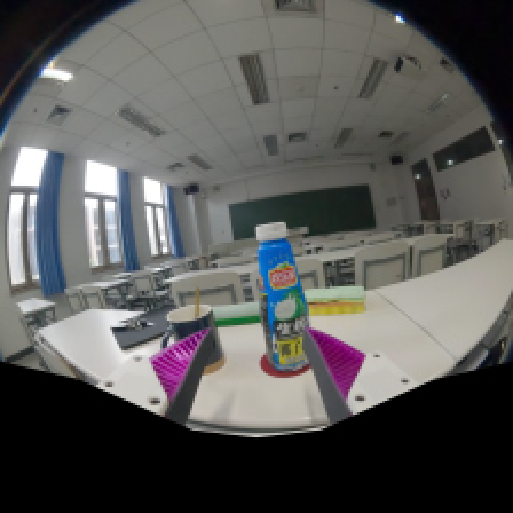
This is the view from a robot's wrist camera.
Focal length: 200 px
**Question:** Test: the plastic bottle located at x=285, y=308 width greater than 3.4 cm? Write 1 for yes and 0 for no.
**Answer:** 1

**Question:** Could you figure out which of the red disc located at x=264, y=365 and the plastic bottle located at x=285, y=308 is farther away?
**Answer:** The red disc.

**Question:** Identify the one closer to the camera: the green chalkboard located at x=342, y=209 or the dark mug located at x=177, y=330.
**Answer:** The dark mug.

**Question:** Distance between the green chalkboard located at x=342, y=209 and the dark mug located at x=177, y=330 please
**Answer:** Around 5904 mm.

